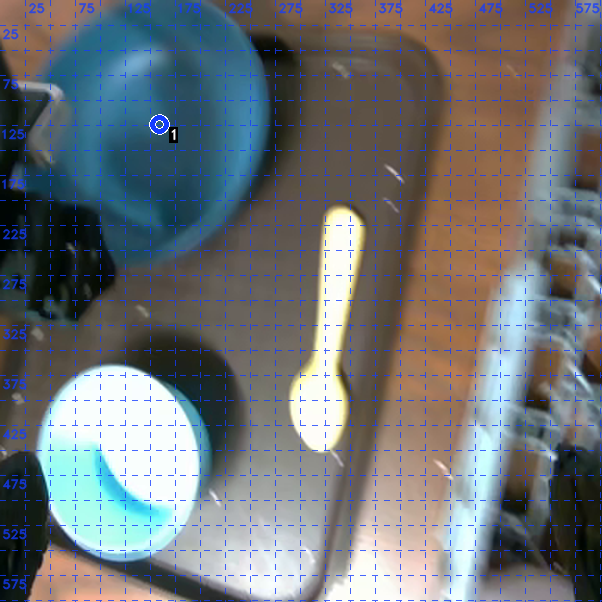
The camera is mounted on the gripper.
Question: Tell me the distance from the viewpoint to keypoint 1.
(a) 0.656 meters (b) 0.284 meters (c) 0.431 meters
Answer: (c) 0.431 meters

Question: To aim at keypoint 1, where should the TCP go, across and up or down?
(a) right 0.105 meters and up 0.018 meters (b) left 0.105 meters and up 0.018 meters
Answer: (b) left 0.105 meters and up 0.018 meters

